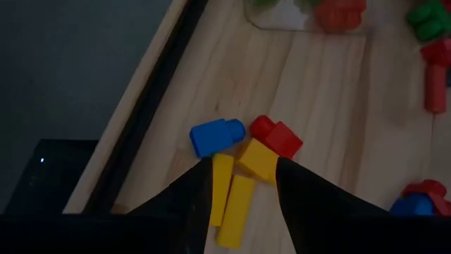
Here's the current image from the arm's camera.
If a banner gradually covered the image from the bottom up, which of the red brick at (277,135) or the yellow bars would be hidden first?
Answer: The yellow bars.
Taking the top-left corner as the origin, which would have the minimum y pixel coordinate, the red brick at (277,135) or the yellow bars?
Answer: The red brick.
